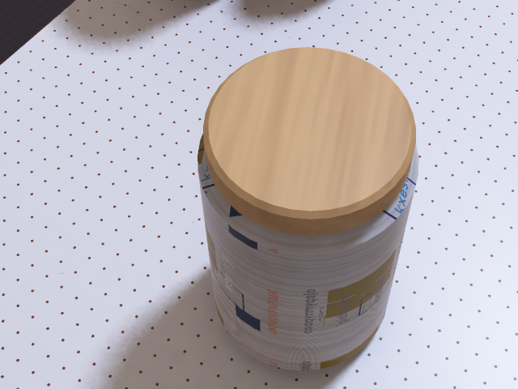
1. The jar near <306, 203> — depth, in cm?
30.5
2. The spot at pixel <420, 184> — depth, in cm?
47.0
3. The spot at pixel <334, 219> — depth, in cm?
30.6
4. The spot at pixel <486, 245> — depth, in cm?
45.0
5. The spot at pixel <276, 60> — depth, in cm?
33.9
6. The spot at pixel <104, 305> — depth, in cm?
43.6
